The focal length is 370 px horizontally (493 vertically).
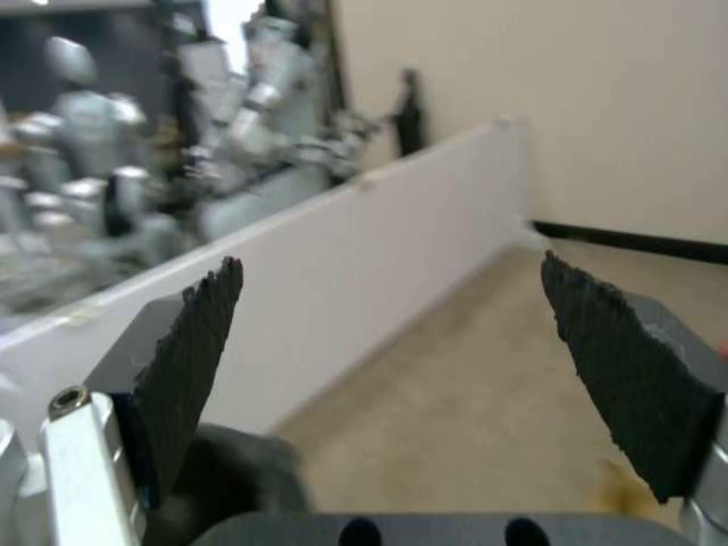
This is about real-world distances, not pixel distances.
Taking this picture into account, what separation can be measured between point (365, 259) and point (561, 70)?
3.074 ft

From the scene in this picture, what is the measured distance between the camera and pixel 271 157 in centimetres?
137.1

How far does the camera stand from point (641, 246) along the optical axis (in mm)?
1335

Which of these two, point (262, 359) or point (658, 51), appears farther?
point (658, 51)

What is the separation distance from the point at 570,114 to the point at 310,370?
1192mm

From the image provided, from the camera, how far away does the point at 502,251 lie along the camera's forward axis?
5.194 ft

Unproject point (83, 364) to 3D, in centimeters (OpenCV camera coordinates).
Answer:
(-55.7, 13.2, 72.6)

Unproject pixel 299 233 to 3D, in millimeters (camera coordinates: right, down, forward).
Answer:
(-171, -83, 979)

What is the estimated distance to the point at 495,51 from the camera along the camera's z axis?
152.2cm

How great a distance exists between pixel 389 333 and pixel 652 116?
101.7cm

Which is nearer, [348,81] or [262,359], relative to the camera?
[262,359]

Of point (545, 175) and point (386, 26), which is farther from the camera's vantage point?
point (386, 26)

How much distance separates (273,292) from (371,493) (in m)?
0.435

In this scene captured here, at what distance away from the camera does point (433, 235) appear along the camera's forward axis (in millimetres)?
1308

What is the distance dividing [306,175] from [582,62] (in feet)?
3.487

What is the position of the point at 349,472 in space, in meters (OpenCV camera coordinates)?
(-0.033, 0.340, 0.847)

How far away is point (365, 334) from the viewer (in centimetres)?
116.1

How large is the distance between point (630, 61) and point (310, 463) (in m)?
1.362

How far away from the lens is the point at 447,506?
2.433 feet

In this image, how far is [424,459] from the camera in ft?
2.726

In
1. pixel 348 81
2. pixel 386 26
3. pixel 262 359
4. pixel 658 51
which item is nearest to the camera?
pixel 262 359

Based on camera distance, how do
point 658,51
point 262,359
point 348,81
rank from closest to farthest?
point 262,359 → point 658,51 → point 348,81

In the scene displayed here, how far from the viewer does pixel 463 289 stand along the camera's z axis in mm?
1398
